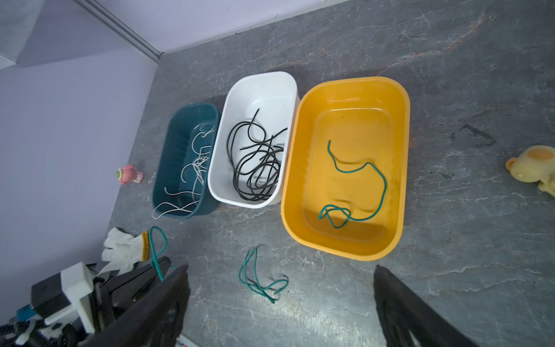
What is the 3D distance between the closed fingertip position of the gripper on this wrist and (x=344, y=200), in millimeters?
256

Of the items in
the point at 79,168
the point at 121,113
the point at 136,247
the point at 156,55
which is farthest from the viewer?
the point at 156,55

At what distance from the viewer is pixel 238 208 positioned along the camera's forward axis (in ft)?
1.37

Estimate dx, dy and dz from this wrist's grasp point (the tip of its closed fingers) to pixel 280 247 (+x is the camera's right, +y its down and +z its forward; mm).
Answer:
(2, 89, 263)

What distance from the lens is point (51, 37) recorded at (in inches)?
21.01

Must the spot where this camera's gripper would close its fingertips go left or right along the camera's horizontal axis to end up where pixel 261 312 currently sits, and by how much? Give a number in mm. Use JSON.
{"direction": "left", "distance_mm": 34}

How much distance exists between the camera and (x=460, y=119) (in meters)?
0.29

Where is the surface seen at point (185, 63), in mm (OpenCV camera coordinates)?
(-313, -319, 639)

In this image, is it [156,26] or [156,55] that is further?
[156,55]

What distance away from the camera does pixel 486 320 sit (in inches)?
9.11

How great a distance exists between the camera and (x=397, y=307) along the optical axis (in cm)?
7.3

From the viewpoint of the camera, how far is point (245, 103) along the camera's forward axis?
1.470ft

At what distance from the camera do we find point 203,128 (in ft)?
1.69

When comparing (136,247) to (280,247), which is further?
(136,247)

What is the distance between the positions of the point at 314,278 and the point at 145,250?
445mm

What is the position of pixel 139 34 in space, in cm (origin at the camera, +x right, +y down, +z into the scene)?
(-50.0, -43.7, 68.7)

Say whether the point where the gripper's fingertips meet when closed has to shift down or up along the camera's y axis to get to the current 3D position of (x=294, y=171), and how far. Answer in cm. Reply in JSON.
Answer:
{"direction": "up", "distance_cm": 4.4}

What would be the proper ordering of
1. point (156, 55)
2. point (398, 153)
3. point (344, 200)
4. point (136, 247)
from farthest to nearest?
point (156, 55) > point (136, 247) > point (344, 200) > point (398, 153)

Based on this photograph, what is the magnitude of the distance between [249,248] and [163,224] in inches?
10.78

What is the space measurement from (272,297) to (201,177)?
11.65 inches

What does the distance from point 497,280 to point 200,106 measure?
56.7 centimetres

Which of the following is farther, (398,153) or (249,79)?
(249,79)

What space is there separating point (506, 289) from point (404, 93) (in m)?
0.25

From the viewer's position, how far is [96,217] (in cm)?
63.2

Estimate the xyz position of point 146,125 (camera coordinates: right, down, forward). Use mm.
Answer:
(-452, -130, 654)

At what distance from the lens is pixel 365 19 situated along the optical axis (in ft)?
1.29

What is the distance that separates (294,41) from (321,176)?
0.31 metres
